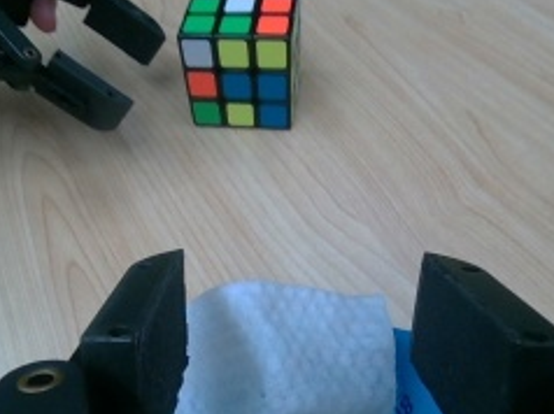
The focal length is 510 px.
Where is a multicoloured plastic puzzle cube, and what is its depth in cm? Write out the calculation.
Location: (238, 31)
Opposite edges: (182, 59), (296, 59)
Apparent size = 296 - 182 = 114 px
True size ≈ 5.7 cm
Distance from the camera = focal length × true size / apparent size = 510 × 5.7 / 114 = 25.5 cm
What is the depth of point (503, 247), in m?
0.227
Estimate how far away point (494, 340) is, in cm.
7.4
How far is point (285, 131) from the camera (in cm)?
28.1
